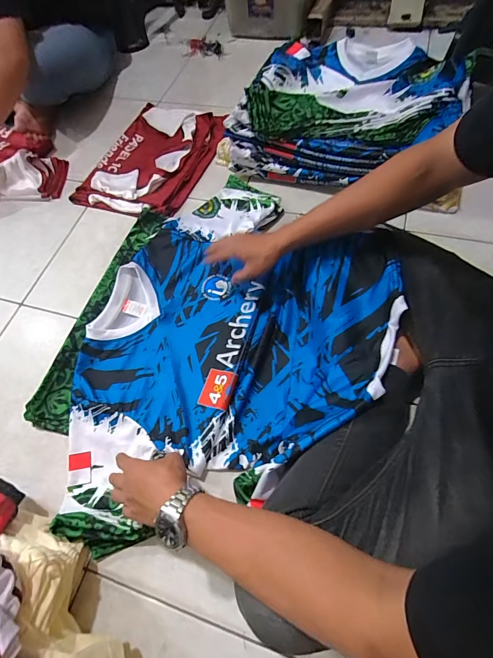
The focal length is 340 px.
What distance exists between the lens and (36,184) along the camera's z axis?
0.943 metres

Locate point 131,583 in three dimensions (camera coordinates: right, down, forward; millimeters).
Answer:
(-174, 384, 514)

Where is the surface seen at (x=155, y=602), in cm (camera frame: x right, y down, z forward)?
(-13.5, 40.4, 50.3)

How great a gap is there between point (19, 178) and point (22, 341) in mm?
515

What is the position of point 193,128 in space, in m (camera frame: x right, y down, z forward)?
(-0.147, -0.556, 0.941)

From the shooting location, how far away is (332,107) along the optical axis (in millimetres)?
763

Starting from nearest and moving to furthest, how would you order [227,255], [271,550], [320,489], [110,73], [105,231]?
[271,550], [320,489], [227,255], [105,231], [110,73]

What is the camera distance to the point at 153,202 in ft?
2.748

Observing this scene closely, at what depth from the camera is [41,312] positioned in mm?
748

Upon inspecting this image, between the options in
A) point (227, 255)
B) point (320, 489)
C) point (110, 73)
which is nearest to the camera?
point (320, 489)

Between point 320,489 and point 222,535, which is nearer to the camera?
point 222,535

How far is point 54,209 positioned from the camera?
891mm

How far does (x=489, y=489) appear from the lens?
39.0 centimetres

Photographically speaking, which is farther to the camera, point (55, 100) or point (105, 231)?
point (55, 100)

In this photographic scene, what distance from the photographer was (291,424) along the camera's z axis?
551 millimetres

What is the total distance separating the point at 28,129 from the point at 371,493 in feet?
3.980

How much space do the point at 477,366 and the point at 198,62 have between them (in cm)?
117.6

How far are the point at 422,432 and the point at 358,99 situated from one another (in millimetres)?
729

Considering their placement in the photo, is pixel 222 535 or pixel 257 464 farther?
pixel 257 464

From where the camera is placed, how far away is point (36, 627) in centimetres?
39.2

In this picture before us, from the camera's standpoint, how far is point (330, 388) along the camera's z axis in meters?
0.536

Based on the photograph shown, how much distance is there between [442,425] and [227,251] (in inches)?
17.30

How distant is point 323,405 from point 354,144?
0.563 meters
